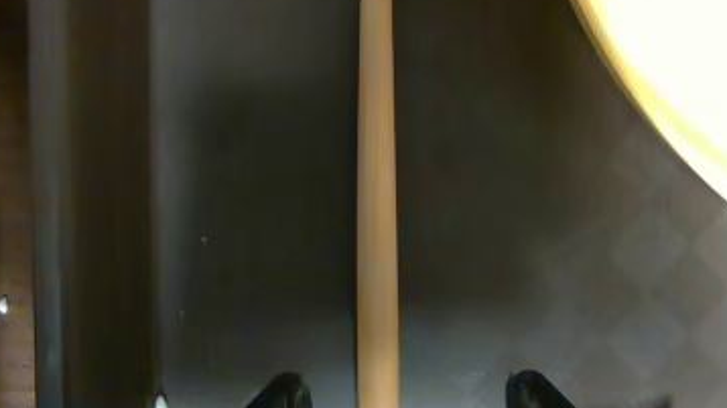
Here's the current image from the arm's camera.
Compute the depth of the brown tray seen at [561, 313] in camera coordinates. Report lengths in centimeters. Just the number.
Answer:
12.2
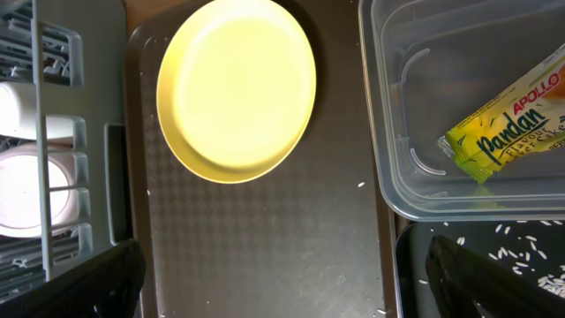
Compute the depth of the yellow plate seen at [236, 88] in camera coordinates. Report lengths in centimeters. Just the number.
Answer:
29.9
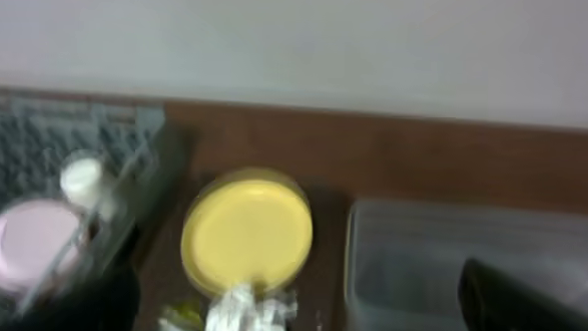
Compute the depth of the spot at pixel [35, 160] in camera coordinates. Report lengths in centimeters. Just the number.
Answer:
60.5
